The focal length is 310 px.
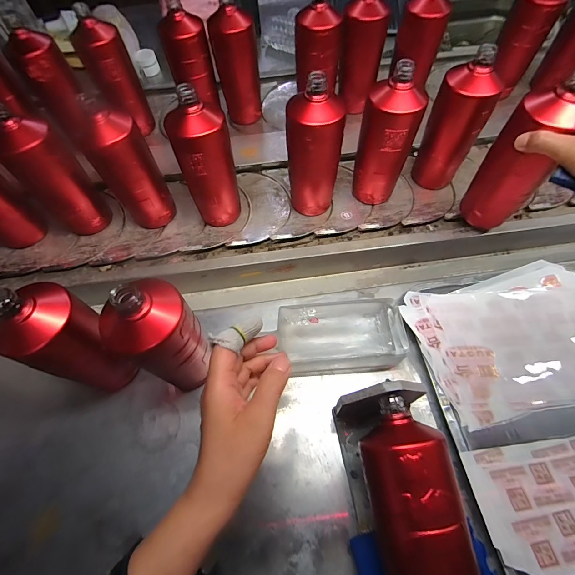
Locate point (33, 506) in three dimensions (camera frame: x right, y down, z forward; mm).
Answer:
(-312, 269, 386)

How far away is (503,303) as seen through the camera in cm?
48.7

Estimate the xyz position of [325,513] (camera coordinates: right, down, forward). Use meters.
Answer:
(0.045, 0.270, 0.374)

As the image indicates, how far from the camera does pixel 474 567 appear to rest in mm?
273

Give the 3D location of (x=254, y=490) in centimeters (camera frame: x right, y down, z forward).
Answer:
(-4.0, 24.9, 38.4)

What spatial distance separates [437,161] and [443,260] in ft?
0.57

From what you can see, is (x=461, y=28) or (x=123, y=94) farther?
(x=461, y=28)

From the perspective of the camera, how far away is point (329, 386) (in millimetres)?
445

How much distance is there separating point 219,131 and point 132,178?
15.4 centimetres

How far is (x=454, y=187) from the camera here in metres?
0.59

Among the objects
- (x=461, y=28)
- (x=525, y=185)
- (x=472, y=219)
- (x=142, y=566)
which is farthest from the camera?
(x=461, y=28)

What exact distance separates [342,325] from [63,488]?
41.6 cm

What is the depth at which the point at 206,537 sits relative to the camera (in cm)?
22.8

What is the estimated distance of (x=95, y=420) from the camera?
43.4 centimetres

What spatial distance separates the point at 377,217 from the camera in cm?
55.2

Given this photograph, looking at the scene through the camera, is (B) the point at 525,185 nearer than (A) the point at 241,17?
Yes

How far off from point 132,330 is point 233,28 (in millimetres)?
557

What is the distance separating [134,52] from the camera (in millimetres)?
811

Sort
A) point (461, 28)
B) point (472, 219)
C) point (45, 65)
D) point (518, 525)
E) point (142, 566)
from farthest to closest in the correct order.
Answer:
1. point (461, 28)
2. point (45, 65)
3. point (472, 219)
4. point (518, 525)
5. point (142, 566)

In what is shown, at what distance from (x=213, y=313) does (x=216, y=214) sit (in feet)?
0.55

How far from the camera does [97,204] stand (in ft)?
1.76

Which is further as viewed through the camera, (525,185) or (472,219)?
(472,219)

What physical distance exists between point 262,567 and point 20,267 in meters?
0.57
